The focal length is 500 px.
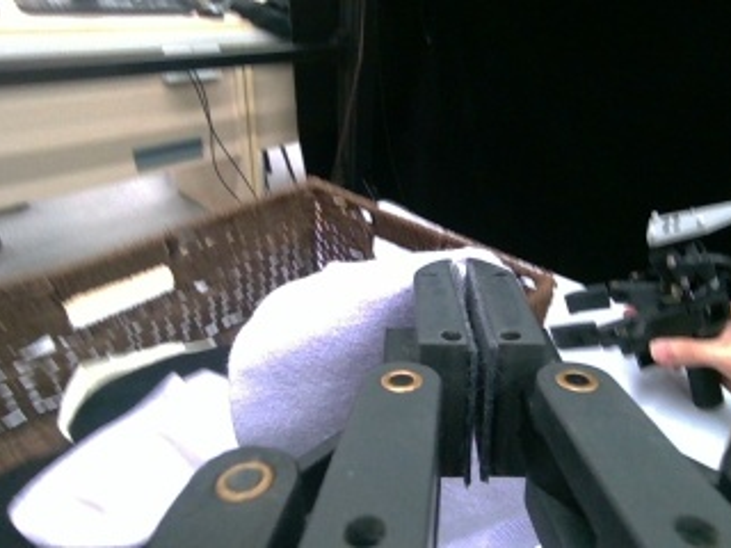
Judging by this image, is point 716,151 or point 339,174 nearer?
point 716,151

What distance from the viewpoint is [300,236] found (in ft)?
1.637

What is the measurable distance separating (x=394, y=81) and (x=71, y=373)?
1.499 m

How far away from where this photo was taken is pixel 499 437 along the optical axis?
80 millimetres

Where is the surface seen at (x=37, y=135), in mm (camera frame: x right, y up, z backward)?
(-849, 360, -1363)

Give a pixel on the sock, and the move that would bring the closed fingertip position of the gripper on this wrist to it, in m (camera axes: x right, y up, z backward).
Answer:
(316, 332), offset (-0.032, -0.007, -0.013)

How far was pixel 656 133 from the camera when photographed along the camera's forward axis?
3.577 feet

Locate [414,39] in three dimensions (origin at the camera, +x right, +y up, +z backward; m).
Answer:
(0.157, 0.738, -1.552)

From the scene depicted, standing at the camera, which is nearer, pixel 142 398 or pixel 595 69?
pixel 142 398

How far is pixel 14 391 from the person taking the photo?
0.360m

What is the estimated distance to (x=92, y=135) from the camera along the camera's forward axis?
1446 millimetres

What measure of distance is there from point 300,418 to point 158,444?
230mm

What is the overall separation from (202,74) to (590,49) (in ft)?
3.671

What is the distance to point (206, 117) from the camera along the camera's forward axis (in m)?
1.636

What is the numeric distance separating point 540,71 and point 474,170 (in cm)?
36.2

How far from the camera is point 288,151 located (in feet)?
6.592

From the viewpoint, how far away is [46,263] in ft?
5.688

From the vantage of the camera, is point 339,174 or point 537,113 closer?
point 537,113
